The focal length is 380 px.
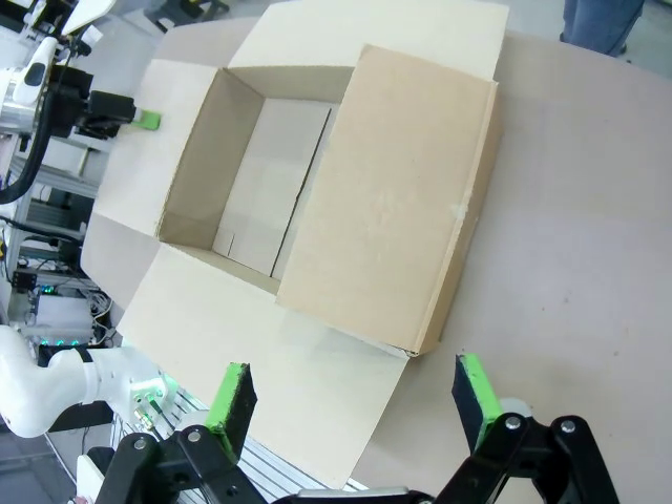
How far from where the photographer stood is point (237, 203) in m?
0.532

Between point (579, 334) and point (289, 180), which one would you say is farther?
point (289, 180)

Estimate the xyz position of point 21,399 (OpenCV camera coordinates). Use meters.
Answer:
(-0.510, 0.226, 0.434)

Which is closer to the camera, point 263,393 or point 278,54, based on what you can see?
point 263,393

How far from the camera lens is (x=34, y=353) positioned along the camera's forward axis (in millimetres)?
1641

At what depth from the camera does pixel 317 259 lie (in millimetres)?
302

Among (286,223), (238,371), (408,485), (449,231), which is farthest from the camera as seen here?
(286,223)

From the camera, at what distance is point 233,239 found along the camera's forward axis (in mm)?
525

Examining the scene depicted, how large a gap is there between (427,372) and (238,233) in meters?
0.313

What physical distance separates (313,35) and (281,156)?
17.1 cm

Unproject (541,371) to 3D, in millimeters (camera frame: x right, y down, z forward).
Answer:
(205, 112, 336)

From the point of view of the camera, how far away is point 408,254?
0.294 metres

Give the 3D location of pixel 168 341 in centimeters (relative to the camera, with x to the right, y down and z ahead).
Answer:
(-18.9, 9.2, 39.3)

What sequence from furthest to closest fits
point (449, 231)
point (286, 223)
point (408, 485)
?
point (286, 223) → point (408, 485) → point (449, 231)

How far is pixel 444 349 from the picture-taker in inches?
15.11

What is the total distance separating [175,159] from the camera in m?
0.449

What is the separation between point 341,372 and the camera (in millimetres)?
315

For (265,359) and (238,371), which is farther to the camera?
(265,359)

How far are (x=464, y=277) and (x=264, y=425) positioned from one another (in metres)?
0.247

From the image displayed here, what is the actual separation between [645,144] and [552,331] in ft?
0.760

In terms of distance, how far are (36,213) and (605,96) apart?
231.6 cm

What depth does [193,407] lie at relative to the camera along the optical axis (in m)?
0.715

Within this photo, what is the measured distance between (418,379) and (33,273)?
6.792 feet
